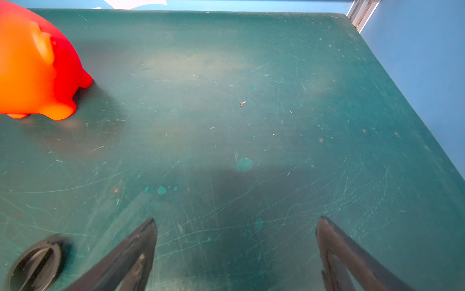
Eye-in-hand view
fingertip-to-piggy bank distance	229 mm
